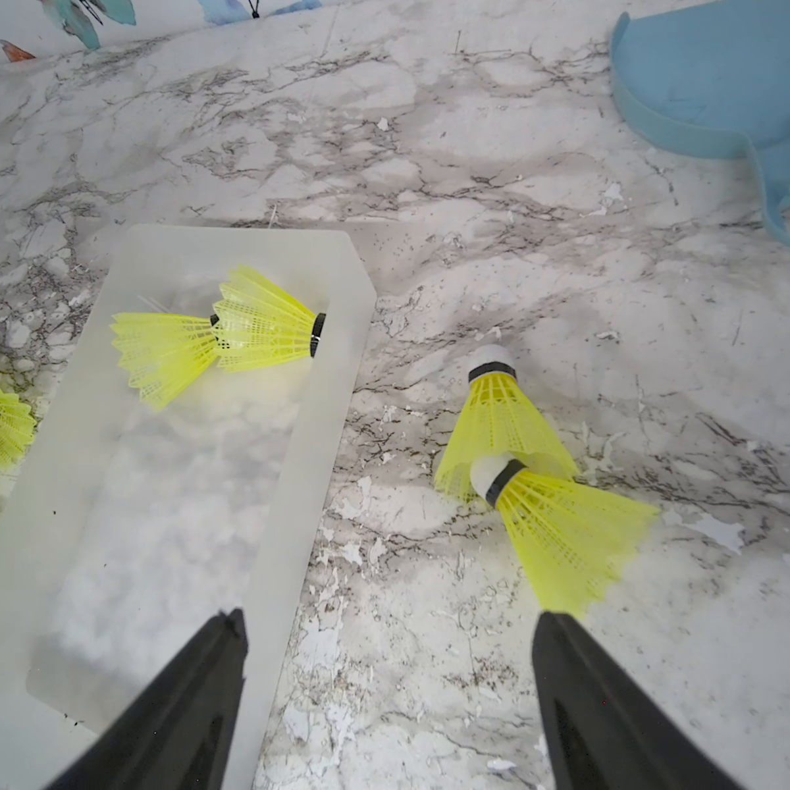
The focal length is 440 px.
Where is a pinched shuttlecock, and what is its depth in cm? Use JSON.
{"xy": [502, 423], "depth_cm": 20.0}
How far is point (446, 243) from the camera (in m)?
0.293
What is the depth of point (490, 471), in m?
0.194
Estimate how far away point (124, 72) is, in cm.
47.2
